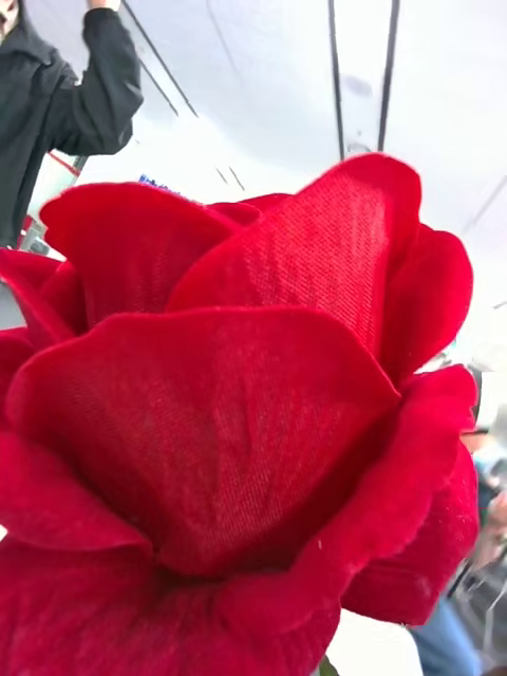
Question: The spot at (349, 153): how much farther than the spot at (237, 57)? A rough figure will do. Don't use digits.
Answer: sixty centimetres

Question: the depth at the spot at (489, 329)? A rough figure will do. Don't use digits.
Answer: four hundred eighty-eight centimetres

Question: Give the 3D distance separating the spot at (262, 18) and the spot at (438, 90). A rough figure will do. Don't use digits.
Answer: one hundred three centimetres

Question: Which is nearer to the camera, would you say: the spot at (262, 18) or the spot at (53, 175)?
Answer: the spot at (262, 18)

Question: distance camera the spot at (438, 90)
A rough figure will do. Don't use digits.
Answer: two hundred seventeen centimetres

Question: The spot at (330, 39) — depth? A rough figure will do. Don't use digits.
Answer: two hundred eighteen centimetres

